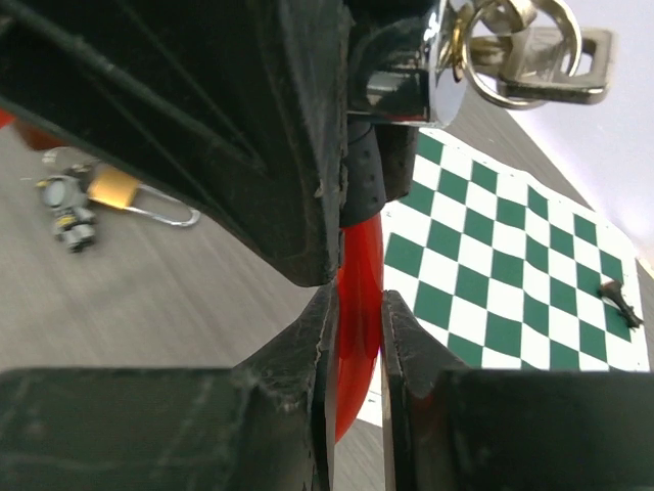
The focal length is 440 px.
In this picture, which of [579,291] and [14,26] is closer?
[14,26]

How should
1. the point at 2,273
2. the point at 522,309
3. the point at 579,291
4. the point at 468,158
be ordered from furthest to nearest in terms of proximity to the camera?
the point at 468,158
the point at 579,291
the point at 522,309
the point at 2,273

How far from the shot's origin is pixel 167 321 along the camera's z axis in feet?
1.032

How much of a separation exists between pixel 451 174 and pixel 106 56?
17.68 inches

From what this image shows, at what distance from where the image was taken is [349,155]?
96 mm

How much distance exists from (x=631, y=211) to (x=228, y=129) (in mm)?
605

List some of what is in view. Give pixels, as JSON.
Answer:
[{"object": "red cable", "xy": [359, 256]}]

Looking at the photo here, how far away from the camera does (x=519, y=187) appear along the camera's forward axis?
19.88 inches

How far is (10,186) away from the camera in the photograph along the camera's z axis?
0.327 metres

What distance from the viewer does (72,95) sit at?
7.9 centimetres

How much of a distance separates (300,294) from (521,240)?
10.21 inches

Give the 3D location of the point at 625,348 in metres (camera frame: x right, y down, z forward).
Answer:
(0.317, 0.109, 0.437)

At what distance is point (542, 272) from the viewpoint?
450mm

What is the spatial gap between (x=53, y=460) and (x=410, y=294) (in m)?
0.367

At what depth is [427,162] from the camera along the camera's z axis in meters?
0.474

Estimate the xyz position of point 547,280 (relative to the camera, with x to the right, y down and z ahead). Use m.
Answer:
(0.234, 0.037, 0.447)

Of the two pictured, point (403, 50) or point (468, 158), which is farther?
point (468, 158)

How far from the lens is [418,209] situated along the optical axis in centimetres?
43.8
